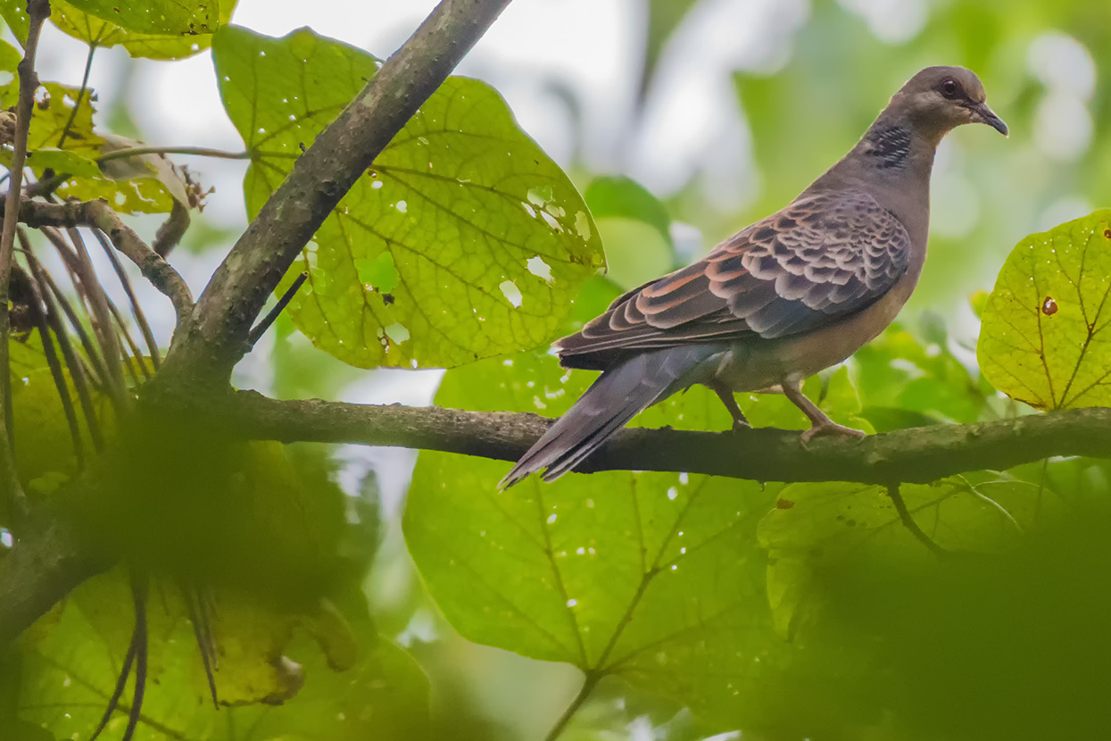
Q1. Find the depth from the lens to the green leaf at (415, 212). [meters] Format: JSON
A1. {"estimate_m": 0.810}

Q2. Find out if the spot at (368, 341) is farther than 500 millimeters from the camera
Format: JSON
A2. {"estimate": true}

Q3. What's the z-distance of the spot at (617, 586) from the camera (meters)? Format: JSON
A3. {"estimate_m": 0.735}

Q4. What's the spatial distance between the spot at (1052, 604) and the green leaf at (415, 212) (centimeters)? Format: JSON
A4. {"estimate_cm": 47.0}

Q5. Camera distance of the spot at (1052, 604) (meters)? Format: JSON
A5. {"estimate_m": 0.398}

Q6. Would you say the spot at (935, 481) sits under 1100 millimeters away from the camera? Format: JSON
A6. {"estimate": true}

